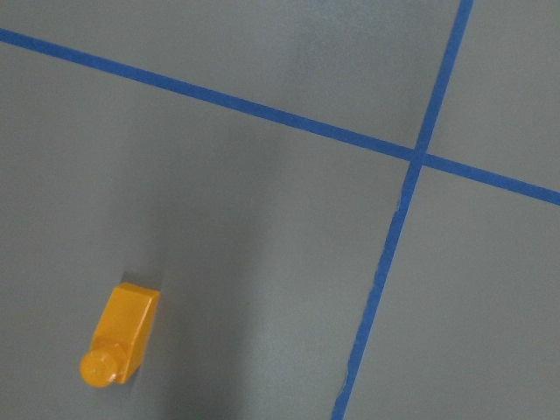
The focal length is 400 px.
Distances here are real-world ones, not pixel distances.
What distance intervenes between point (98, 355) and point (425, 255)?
0.26 metres

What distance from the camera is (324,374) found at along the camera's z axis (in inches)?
13.20

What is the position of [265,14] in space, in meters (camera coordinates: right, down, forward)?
(-0.012, -0.155, 0.322)

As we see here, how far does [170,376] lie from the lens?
1.104ft

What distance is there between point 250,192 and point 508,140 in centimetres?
21.2

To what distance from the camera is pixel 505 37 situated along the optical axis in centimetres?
32.1

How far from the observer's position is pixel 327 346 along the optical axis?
1.097ft

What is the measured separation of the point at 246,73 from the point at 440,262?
0.22 metres

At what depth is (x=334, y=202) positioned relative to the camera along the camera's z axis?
1.078 feet

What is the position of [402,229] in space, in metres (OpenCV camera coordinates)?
(0.098, 0.017, 0.329)

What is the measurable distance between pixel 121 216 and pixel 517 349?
1.129ft

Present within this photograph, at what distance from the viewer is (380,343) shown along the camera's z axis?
33.4 cm

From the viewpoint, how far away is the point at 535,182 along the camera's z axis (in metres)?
0.33

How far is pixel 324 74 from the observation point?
0.32 m

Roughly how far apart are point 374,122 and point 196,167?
14.8 cm

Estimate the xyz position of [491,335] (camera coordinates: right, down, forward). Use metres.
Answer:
(0.173, 0.105, 0.333)

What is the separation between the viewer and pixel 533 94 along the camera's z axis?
32.3 centimetres

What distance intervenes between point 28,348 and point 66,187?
13.9cm
